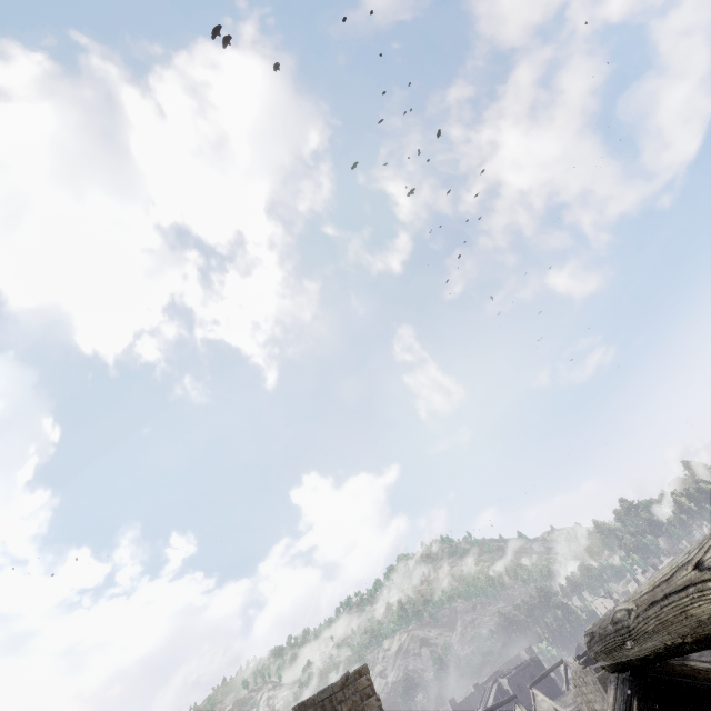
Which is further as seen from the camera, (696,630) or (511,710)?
(511,710)

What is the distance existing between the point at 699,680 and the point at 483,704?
2616 inches

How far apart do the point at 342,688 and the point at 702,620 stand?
21.7 meters

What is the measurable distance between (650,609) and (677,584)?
52cm

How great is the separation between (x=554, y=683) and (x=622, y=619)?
225 ft

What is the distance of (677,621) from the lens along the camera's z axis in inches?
91.4

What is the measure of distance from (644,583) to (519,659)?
9733cm

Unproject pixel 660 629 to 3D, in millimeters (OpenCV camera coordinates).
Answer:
(2158, 1938, 2516)

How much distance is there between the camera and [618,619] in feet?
10.1

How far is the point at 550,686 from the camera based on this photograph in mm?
47125

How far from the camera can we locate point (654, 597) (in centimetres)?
249

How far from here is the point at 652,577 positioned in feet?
8.59

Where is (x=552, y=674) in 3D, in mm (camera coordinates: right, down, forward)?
(35500, 57500, 64000)

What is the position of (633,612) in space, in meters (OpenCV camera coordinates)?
(2.19, 2.03, 2.80)

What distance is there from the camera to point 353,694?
1742 cm

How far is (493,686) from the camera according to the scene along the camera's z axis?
5066 cm

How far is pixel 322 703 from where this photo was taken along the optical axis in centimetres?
1725

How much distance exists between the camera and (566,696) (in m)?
35.7

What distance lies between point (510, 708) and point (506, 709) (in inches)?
27.6
